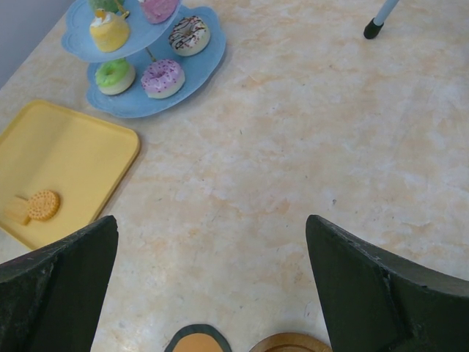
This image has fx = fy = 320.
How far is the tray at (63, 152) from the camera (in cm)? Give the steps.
Actual size ≈ 22.3 cm
Edges: (7, 232), (89, 116)
Size in pixels = √((89 − 7)² + (232 − 116)²) = 142 px
Distance = focal length × actual size / size in pixels = 320 × 22.3 / 142 = 50.3 cm
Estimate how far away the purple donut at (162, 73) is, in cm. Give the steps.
Actual size ≈ 6.5 cm
Edges: (142, 85), (179, 65)
Size in pixels = √((179 − 142)² + (85 − 65)²) = 42 px
Distance = focal length × actual size / size in pixels = 320 × 6.5 / 42 = 49.5 cm
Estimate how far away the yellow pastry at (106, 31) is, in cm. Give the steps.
Actual size ≈ 5.2 cm
Edges: (90, 25), (127, 39)
Size in pixels = √((127 − 90)² + (39 − 25)²) = 40 px
Distance = focal length × actual size / size in pixels = 320 × 5.2 / 40 = 41.6 cm
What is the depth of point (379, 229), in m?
0.328
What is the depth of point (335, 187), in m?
0.362
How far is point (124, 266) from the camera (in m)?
0.398
